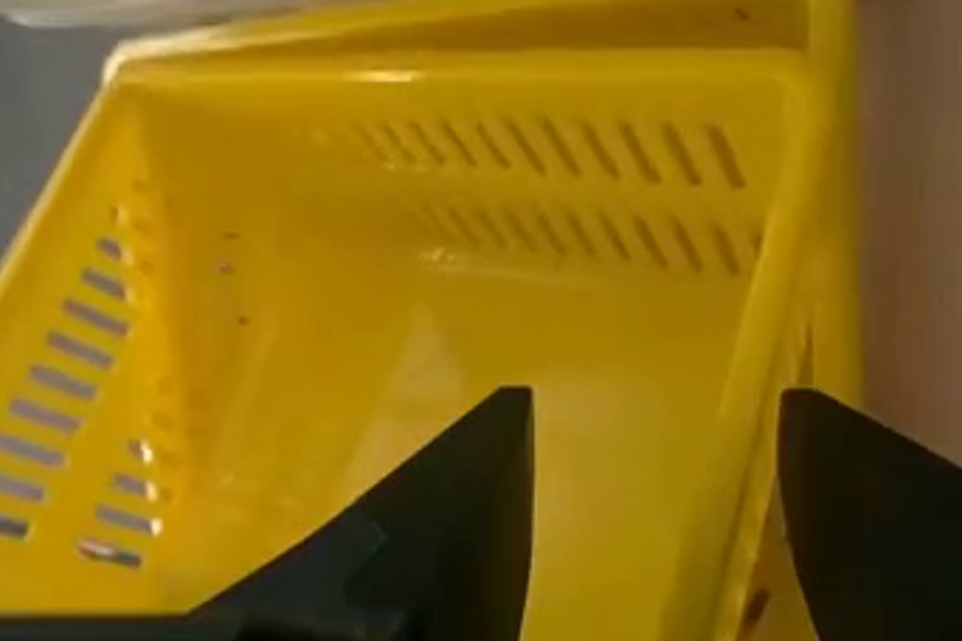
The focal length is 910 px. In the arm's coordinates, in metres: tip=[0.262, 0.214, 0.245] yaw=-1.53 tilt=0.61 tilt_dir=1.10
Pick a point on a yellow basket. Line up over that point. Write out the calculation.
Yellow basket: pixel (383, 229)
Going straight down, the gripper lands at: (876, 323)
Error right in the image: about -0.122 m
Error up in the image: about 0.020 m
Image right, in the arm's axes = (cos(yaw), sin(yaw)) = (cos(-1.53), sin(-1.53)) = (0.041, -0.999)
Image up, in the arm's axes = (-sin(yaw), cos(yaw)) = (0.999, 0.041)
Move = error right * image right + error up * image up = -0.122 * (0.041, -0.999) + 0.020 * (0.999, 0.041) = (0.015, 0.123) m
Target = tip + move = (0.262, 0.214) + (0.015, 0.123) = (0.277, 0.337) m
Distance to move = sqrt(0.015^2 + 0.123^2) = 0.124 m
Lined up before moving (within 0.02 m)? 0.124 >= 0.02, so no
